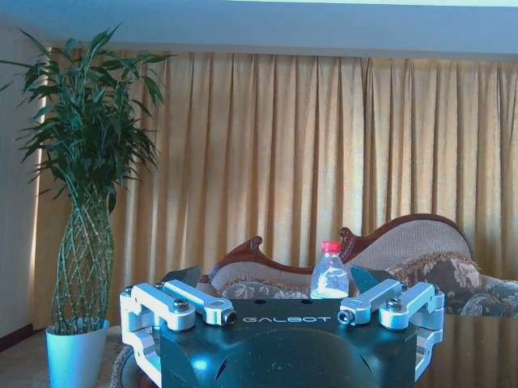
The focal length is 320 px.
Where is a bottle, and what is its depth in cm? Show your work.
Location: (329, 272)
Edges: (314, 269), (346, 269)
Size in pixels = 346 - 314 = 32 px
True size ≈ 5.5 cm
Depth = focal length * true size / size in pixels = 320 * 5.5 / 32 = 55.0 cm
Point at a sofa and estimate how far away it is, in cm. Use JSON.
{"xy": [380, 262], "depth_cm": 193.2}
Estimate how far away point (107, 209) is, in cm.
205.2
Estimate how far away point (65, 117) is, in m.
1.794
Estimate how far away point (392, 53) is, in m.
2.533
